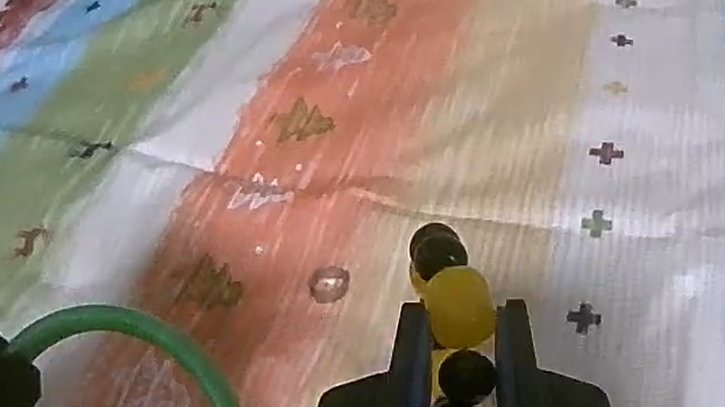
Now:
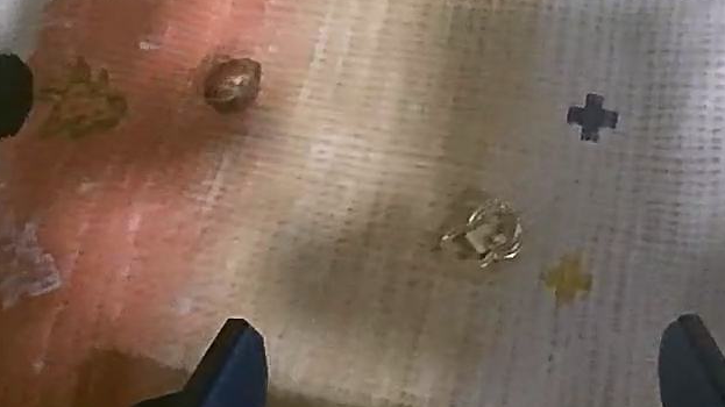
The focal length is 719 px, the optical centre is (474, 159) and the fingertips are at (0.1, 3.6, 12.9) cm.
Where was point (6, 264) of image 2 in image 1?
[144, 386]
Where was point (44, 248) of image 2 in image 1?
[177, 379]
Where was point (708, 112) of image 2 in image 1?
[663, 315]
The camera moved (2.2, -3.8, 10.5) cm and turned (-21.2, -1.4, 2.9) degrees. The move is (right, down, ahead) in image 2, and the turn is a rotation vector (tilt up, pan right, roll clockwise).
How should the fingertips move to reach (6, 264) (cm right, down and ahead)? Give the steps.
In image 1: (144, 386)
Lens distortion: too large to triangulate
Depth ≈ 21.7 cm
Right of the camera ≈ -16.9 cm
Down from the camera ≈ 3.8 cm
From the fingertips = (right, down, depth) - fingertips = (-16.9, 3.8, 21.7) - (0.1, 3.6, 12.9) = (-17.0, 0.2, 8.8) cm
Between the fingers? no
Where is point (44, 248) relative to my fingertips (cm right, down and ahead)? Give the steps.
In image 1: (177, 379)
Lens distortion: too large to triangulate
Depth ≈ 22.0 cm
Right of the camera ≈ -15.2 cm
Down from the camera ≈ 3.1 cm
From the fingertips = (right, down, depth) - fingertips = (-15.2, 3.1, 22.0) - (0.1, 3.6, 12.9) = (-15.3, -0.5, 9.1) cm
Between the fingers? no
